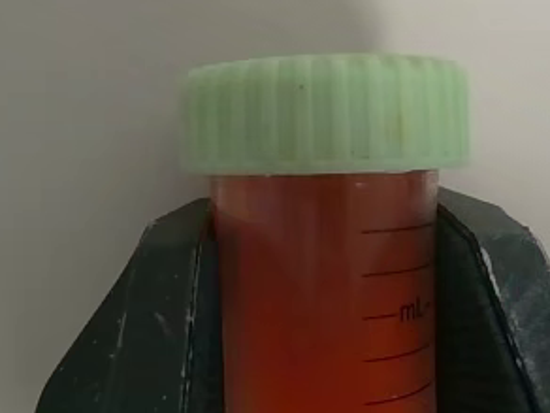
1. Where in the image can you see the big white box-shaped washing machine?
Not found.
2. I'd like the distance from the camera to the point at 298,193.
8.1 cm.
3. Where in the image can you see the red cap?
Red cap not visible.
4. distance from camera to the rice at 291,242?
Can't see any rice.
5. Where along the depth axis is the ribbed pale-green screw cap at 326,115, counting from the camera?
7.7 cm.
